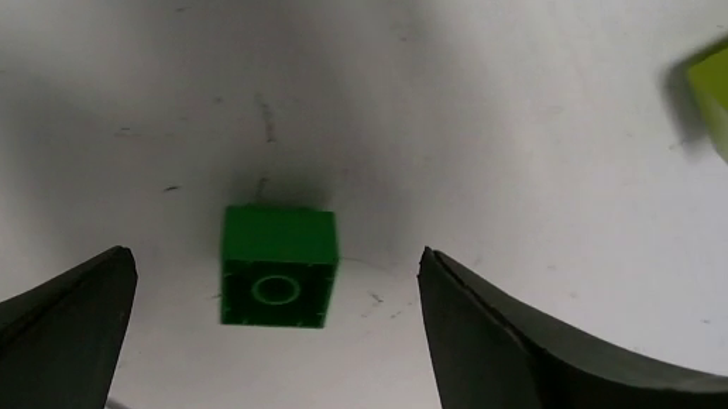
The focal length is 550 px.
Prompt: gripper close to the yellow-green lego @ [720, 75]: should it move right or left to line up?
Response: right

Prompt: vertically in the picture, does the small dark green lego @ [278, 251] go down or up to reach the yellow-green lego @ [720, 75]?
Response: up

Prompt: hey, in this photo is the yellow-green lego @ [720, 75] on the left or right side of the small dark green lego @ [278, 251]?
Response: right

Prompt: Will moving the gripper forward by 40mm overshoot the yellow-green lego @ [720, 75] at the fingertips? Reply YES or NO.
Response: YES.

